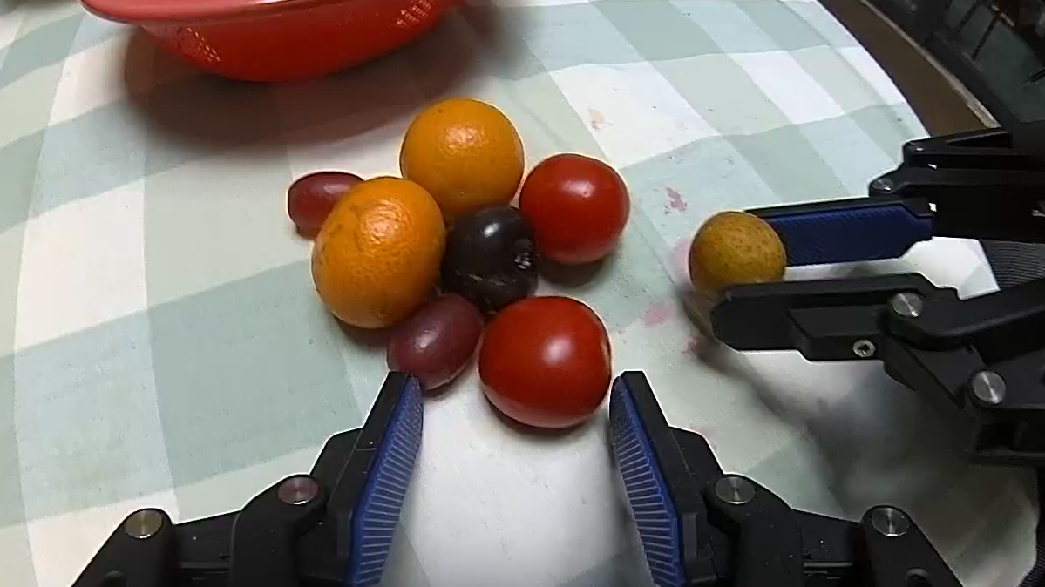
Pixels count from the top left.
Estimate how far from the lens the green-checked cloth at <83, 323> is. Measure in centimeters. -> approx. 12 centimeters
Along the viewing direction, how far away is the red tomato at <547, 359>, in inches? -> approx. 5 inches
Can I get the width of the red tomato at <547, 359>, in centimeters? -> approx. 3 centimeters
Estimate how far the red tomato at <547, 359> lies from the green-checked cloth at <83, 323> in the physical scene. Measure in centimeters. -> approx. 14 centimeters
